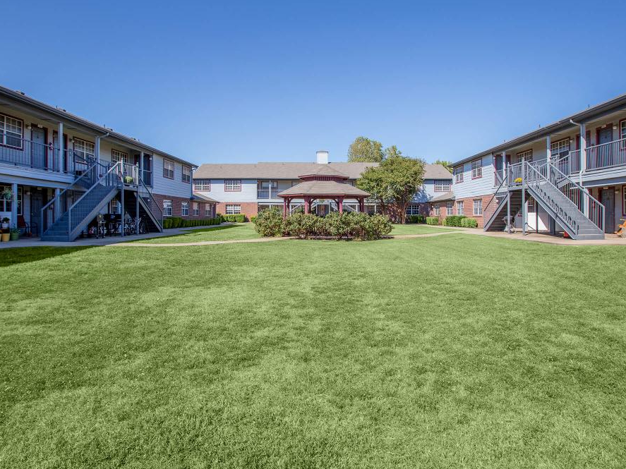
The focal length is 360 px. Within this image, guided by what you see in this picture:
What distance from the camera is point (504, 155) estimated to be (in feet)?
78.5

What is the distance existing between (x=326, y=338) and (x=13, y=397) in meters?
3.07

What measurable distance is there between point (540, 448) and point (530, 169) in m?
19.2

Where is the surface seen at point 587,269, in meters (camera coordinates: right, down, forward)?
(6.22, 0.79, 8.14)

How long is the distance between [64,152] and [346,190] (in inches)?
601

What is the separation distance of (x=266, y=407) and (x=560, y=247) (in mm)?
12303

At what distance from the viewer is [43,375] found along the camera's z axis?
11.9ft

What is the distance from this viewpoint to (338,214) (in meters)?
17.4

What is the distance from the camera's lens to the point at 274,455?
2535 mm

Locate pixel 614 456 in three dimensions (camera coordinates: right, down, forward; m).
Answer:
(2.03, 1.50, 2.47)

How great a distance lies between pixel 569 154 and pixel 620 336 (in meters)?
17.7

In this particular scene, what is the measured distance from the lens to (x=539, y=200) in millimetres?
16663

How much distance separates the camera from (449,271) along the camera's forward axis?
853 centimetres

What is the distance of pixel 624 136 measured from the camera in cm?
1711

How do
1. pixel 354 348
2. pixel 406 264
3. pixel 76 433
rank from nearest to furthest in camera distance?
1. pixel 76 433
2. pixel 354 348
3. pixel 406 264

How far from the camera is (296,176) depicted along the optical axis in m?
42.7

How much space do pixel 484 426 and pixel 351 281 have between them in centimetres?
499

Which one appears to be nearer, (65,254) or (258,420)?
(258,420)

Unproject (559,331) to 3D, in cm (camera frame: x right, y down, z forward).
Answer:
(317, 125, 466)

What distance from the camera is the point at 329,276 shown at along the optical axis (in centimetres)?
819

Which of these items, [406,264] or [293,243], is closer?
[406,264]

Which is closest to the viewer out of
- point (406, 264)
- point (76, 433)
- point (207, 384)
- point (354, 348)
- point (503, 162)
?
point (76, 433)

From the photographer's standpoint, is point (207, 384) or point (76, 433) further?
point (207, 384)
